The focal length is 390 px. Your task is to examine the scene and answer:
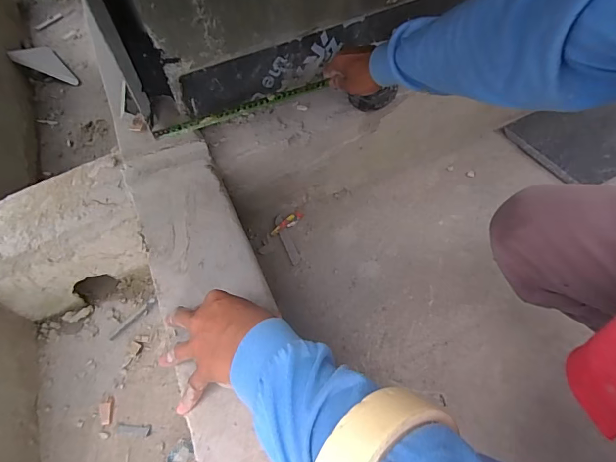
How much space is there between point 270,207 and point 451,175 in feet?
1.303

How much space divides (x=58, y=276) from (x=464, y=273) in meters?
0.715

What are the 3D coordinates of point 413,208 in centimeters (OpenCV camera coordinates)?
(21.8, -4.5, 79.9)

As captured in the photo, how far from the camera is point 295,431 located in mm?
215

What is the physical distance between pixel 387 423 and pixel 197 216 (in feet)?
1.370

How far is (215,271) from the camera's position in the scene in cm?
47.6

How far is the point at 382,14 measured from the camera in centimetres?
69.9

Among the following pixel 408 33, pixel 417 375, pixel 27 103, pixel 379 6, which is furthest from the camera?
pixel 27 103

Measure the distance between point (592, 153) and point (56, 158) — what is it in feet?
4.279

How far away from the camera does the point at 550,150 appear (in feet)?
2.724

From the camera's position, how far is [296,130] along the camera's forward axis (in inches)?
26.67

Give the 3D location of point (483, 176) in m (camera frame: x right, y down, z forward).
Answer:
(0.375, -0.116, 0.832)

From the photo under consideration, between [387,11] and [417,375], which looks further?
[387,11]

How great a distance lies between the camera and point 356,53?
589 mm

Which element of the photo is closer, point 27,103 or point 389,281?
point 389,281

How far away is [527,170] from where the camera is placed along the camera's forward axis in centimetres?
82.9

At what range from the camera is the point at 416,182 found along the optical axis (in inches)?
33.04

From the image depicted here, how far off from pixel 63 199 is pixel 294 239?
402mm

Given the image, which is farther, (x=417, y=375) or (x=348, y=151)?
(x=348, y=151)

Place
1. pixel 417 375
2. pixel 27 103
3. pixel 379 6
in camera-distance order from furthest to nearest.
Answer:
pixel 27 103
pixel 379 6
pixel 417 375

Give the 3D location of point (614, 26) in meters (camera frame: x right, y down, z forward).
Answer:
(0.209, -0.139, 0.265)

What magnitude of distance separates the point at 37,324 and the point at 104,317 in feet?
0.400

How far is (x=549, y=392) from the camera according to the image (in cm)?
58.6
